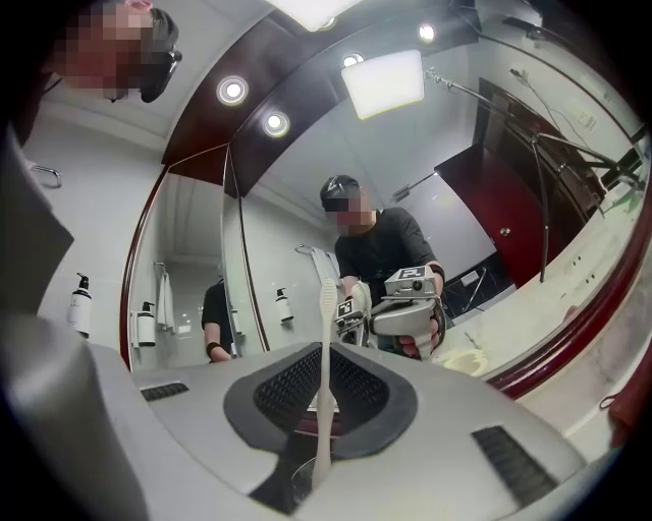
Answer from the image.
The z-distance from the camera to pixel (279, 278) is 0.86 meters.
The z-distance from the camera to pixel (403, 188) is 1.74 meters.
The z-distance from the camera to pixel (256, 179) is 0.87 meters.
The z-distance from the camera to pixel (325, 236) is 1.82 meters.
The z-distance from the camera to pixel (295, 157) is 1.01 meters.
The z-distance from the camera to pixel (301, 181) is 1.24 meters.
